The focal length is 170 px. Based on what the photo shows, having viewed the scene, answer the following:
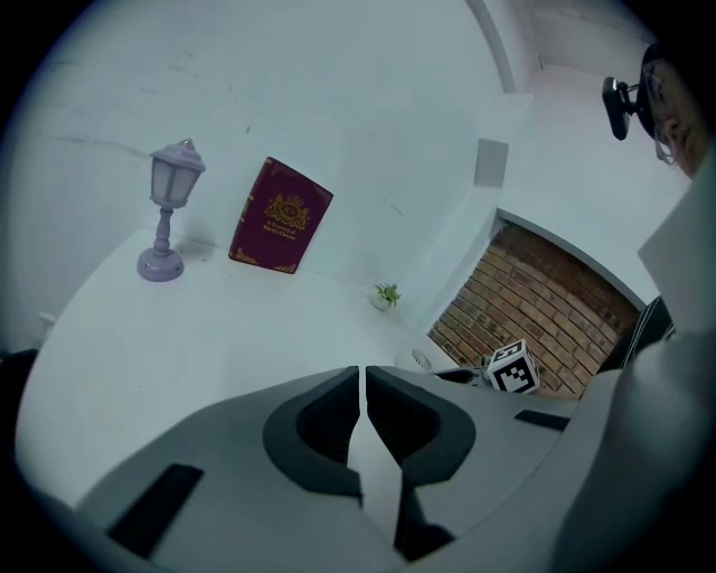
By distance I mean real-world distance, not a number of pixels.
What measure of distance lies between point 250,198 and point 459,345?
40.61 inches

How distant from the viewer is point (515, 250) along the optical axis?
67.8cm

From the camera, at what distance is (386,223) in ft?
1.782

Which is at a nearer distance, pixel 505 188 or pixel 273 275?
pixel 273 275

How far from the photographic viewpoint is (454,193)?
2.123ft

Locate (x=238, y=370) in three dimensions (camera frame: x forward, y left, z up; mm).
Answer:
(149, 130, -93)

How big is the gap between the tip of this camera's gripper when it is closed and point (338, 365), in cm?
15.5

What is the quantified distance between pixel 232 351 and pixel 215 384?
0.046m

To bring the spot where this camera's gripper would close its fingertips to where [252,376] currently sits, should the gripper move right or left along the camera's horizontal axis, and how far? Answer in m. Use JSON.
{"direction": "left", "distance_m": 0.124}

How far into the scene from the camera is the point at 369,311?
482 millimetres

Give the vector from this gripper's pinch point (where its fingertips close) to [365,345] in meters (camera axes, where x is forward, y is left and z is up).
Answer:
(0.218, -0.005, -0.067)

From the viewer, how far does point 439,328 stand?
889mm

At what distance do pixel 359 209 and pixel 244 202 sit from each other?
0.298m

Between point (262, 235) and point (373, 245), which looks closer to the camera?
point (262, 235)

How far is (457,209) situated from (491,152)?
0.322 meters

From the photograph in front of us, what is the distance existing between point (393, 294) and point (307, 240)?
29.6 cm

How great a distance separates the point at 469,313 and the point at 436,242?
41.6 centimetres

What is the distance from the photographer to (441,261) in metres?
0.754

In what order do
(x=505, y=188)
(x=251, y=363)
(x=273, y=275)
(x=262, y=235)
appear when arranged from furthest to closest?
(x=505, y=188) > (x=273, y=275) > (x=262, y=235) > (x=251, y=363)

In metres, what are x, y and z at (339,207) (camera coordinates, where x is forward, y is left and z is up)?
(0.426, 0.051, 0.208)

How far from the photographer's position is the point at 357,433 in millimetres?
157

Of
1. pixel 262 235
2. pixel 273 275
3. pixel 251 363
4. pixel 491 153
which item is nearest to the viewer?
pixel 251 363

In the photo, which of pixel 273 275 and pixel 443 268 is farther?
pixel 443 268

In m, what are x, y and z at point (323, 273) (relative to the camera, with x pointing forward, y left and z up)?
(0.516, 0.108, 0.036)

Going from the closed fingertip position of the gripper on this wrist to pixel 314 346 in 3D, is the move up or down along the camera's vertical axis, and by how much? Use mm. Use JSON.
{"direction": "down", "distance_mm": 43}

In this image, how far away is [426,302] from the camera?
78.0 cm

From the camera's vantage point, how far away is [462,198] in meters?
0.698
